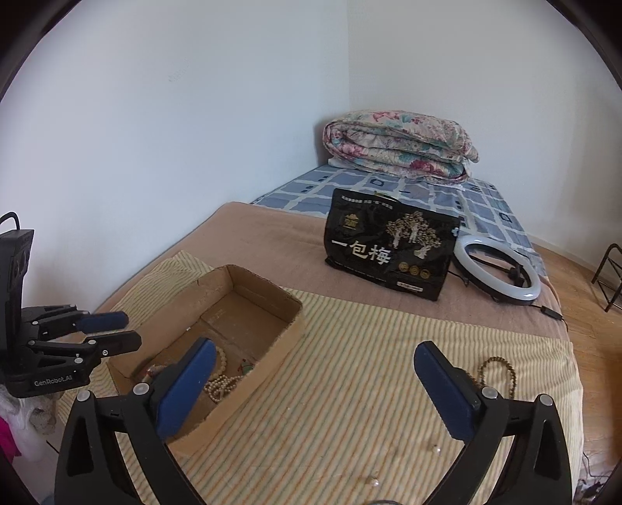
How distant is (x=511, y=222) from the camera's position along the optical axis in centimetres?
70.7

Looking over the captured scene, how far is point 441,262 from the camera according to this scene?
0.351m

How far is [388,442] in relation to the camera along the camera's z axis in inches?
8.32

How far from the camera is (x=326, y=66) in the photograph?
90.9 centimetres

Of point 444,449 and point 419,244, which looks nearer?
point 444,449

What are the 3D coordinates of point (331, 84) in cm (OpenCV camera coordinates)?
(10.2, -100.4, 100.7)

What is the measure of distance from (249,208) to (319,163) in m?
0.666

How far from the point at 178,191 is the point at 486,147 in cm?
160.9

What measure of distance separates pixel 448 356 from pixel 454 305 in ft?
0.395

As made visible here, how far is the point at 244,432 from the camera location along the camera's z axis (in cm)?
22.6

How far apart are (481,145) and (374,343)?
1484 millimetres

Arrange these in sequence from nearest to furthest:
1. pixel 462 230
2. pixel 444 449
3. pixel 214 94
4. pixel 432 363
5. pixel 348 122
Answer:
1. pixel 432 363
2. pixel 444 449
3. pixel 214 94
4. pixel 462 230
5. pixel 348 122

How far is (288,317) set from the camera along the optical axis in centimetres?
34.5

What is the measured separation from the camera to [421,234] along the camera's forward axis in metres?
0.362

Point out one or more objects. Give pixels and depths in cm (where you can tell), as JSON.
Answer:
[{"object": "black snack bag", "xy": [389, 249], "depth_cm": 40.0}, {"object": "brown bead necklace", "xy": [500, 369]}, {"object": "open cardboard box", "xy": [288, 342], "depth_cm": 29.3}, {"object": "ring light", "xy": [498, 272]}]

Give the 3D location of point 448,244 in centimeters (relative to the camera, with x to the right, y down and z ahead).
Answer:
(22.0, -4.2, 34.0)

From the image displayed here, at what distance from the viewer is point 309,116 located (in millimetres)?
949

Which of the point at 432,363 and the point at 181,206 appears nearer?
the point at 432,363
